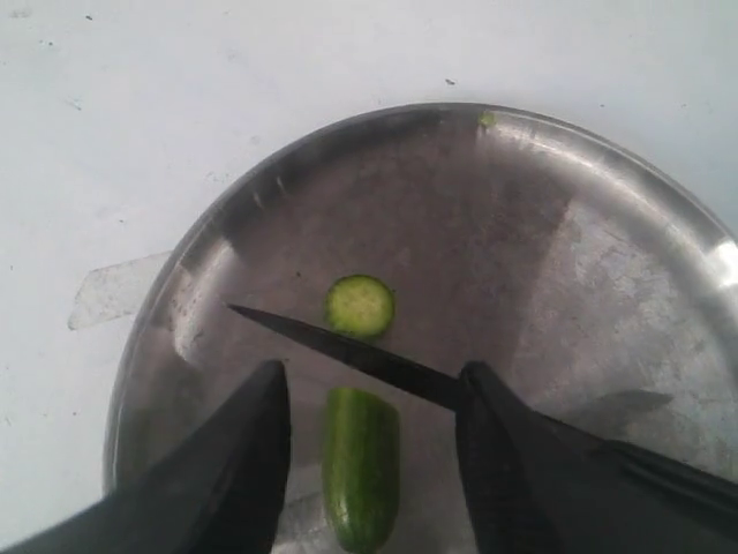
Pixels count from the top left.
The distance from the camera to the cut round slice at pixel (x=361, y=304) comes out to 19.9 centimetres.
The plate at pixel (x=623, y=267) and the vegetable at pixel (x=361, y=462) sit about 14.1 centimetres from each other.
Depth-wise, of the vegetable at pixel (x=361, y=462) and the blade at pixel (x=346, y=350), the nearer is the vegetable.
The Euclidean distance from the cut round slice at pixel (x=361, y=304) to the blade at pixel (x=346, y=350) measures 2.0 centimetres.
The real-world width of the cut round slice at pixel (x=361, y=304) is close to 2.5 centimetres.
